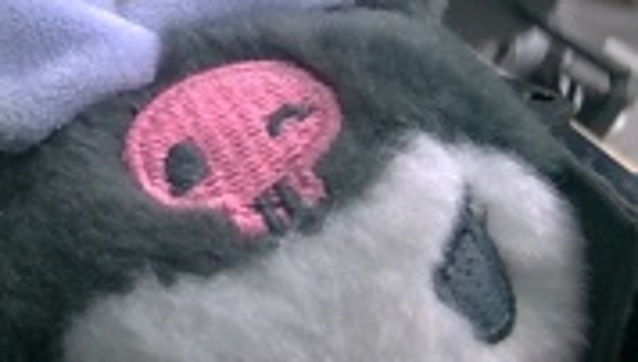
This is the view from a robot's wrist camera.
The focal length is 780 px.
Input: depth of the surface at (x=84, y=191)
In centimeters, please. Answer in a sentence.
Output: Looking through the camera, the surface at (x=84, y=191) is about 7.7 cm away.
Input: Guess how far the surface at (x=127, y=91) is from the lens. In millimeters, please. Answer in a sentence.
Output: The surface at (x=127, y=91) sits 85 mm from the camera.
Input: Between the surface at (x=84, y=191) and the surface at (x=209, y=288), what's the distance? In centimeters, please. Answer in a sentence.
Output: The surface at (x=84, y=191) and the surface at (x=209, y=288) are 1.7 cm apart.
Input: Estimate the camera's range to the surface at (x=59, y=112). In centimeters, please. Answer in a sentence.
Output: In camera coordinates, the surface at (x=59, y=112) has a depth of 8.2 cm.
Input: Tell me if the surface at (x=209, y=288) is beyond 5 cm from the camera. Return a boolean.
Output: True
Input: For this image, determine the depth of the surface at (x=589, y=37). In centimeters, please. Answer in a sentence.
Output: The z-distance from the camera to the surface at (x=589, y=37) is 295.9 cm.
